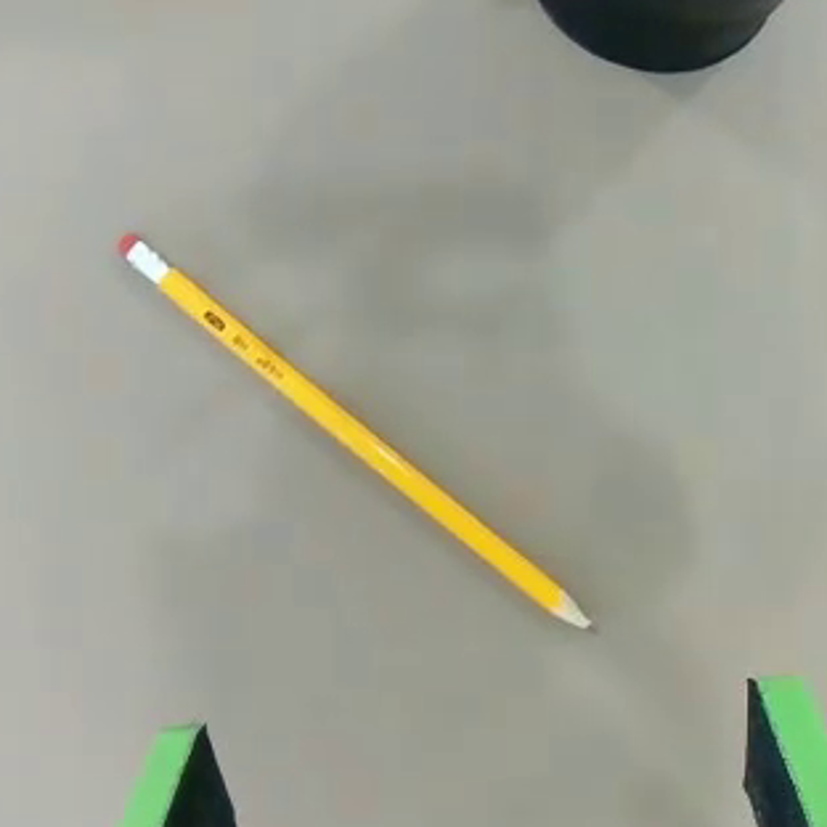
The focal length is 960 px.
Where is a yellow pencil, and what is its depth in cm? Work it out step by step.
Location: (194, 303)
Edges: (123, 243), (586, 627)
Size in the image = √((586 − 123)² + (627 − 243)²) = 602 px
True size ≈ 18.5 cm
Depth = focal length × true size / size in the image = 960 × 18.5 / 602 = 29.5 cm
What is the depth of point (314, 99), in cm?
27.6
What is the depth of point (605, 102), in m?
0.28
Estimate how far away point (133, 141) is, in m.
0.28
